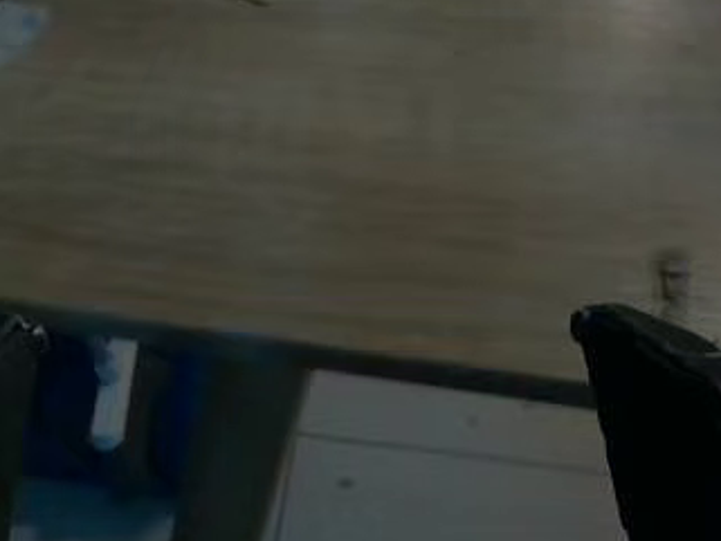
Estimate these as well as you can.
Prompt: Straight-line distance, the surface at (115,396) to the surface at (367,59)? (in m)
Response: 0.752 meters.

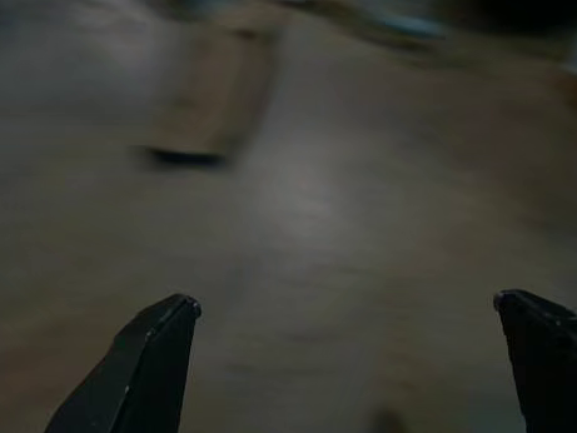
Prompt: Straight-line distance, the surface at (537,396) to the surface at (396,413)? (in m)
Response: 0.060 meters.

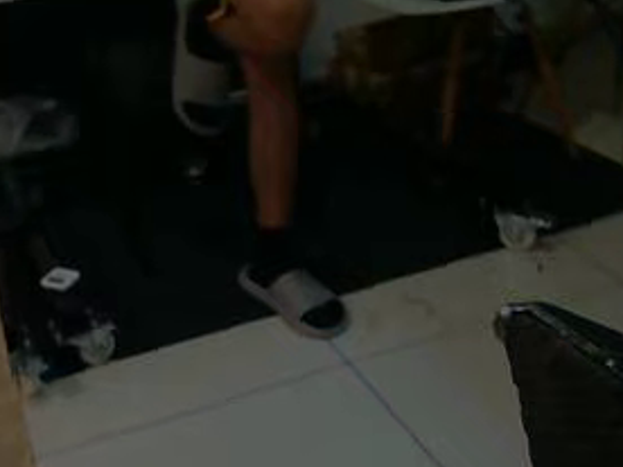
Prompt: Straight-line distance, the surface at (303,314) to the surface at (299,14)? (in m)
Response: 0.523 meters.

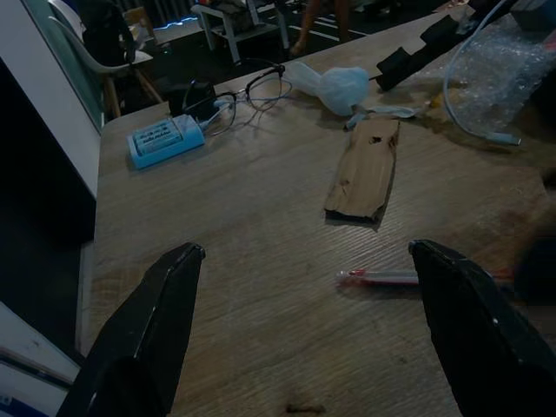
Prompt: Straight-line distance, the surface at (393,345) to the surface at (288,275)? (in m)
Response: 0.080 meters.

